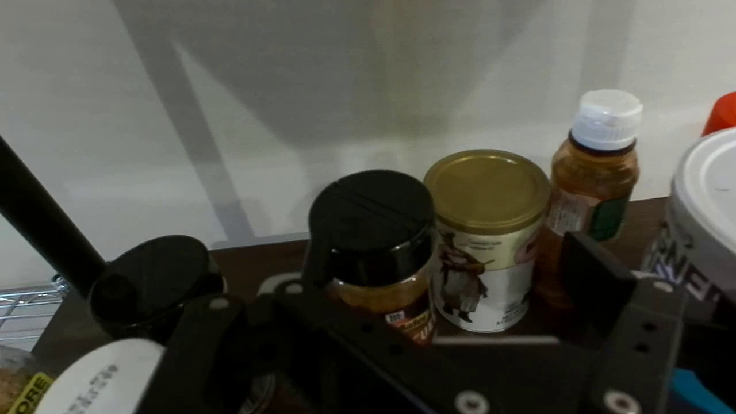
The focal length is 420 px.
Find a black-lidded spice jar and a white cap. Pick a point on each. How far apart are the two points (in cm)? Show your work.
Black-lidded spice jar: at (371, 230), depth ≈ 17.3 cm
White cap: at (608, 121), depth ≈ 20.7 cm
Difference in the image plane ≈ 12.7 cm
Depth difference = 20.7 − 17.3 = 3.4 cm
Distance = √(difference in the image plane² + depth difference²) = √(12.7² + 3.4²) = 13.1 cm
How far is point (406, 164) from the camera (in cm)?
46.0
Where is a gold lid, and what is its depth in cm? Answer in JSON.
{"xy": [486, 230], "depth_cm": 21.8}
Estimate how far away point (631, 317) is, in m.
0.095
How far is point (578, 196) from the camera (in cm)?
23.1
